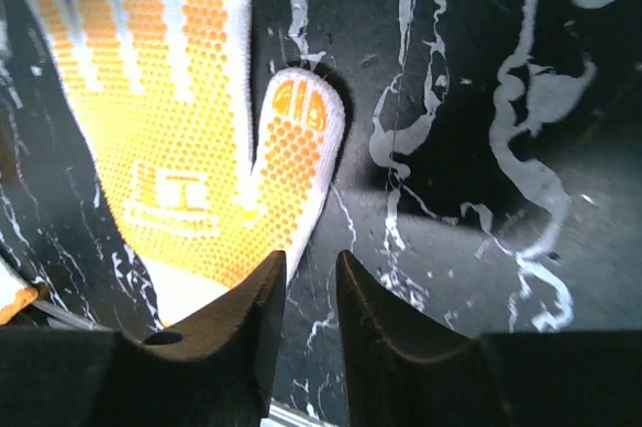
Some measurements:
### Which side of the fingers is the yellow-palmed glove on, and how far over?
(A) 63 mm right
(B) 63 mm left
B

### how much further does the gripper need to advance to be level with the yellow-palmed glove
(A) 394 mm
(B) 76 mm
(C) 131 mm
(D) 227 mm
B

